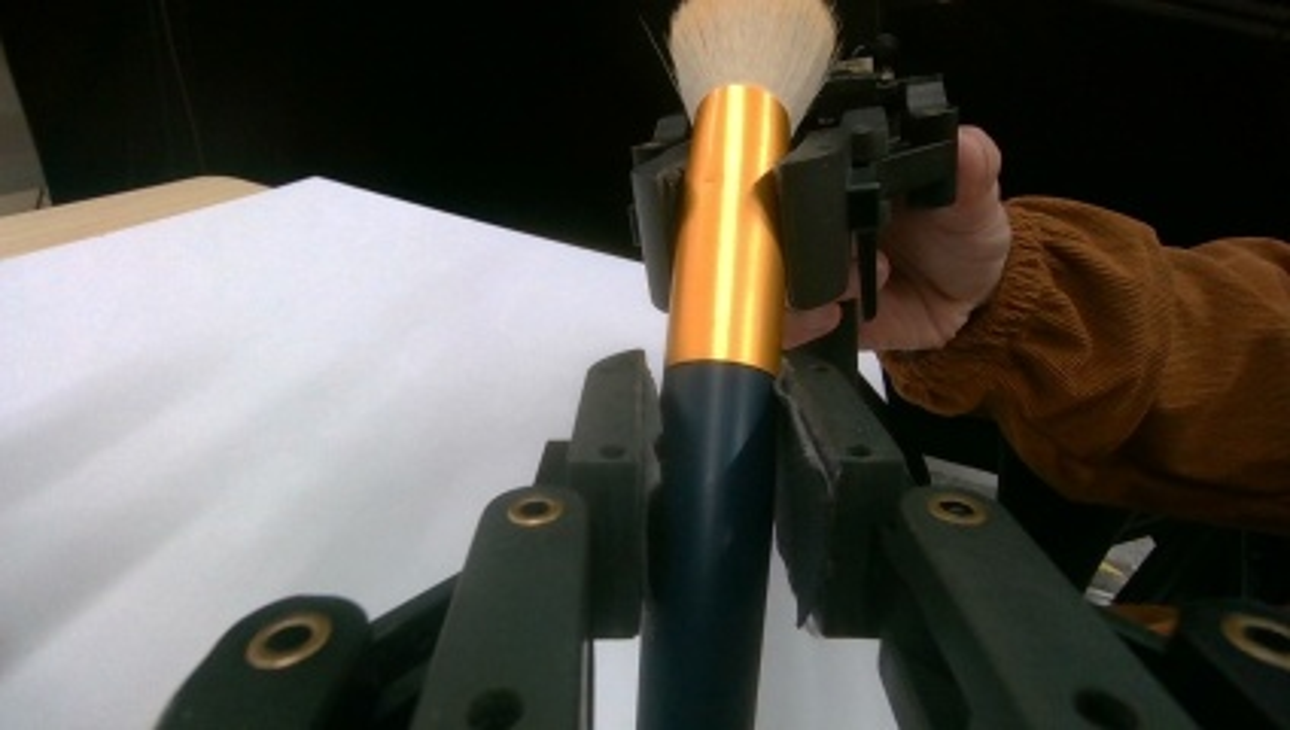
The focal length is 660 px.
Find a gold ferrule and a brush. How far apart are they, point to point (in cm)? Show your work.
Gold ferrule: at (728, 266), depth ≈ 8.9 cm
Brush: at (749, 47), depth ≈ 10.1 cm
Gap across the image ≈ 3.6 cm
Depth gap = 10.1 − 8.9 = 1.2 cm
Distance = √(gap across the image² + depth gap²) = √(3.6² + 1.2²) = 3.8 cm
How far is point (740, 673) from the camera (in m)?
0.079
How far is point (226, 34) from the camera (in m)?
1.065
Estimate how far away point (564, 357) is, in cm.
38.8
